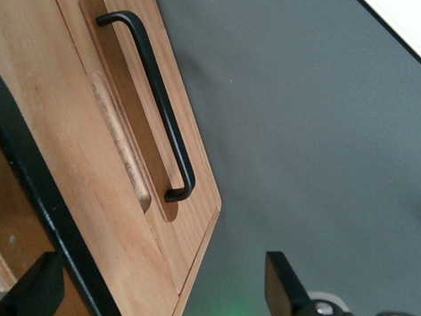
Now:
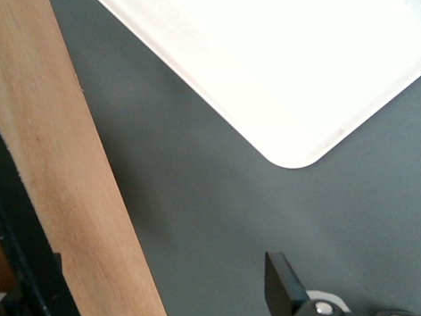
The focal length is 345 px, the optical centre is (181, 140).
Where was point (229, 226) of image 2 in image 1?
[363, 147]
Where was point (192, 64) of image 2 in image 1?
out of view
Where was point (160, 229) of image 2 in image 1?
[280, 154]
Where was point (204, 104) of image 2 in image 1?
[359, 8]
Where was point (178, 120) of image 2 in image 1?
[323, 29]
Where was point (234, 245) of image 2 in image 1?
[365, 168]
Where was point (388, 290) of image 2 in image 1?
out of view
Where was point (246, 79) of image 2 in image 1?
out of view
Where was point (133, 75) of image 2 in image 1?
out of view
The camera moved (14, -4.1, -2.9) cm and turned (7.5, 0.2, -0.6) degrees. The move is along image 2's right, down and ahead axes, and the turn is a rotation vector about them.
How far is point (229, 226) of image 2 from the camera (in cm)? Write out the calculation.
Same point in image 1: (363, 147)
Lens distortion: small
Corrected for the turn = (363, 147) rotated by (-7.5, -0.2, 0.6) degrees = (363, 194)
Parallax in x = 363 - 229 = 134 px
Pixels from centre = 363 - 181 = 182 px
Depth = (focal length × move right - pixels from centre × move ahead) / parallax = (345 × 14 - 182 × (-2.9)) / 134 = (4830 - (-527.8)) / 134 = 5357.8 / 134 = 40.0 cm
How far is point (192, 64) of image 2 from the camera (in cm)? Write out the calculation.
Same point in image 1: out of view, so can't triangulate
Estimated depth ≈ 34.5 cm
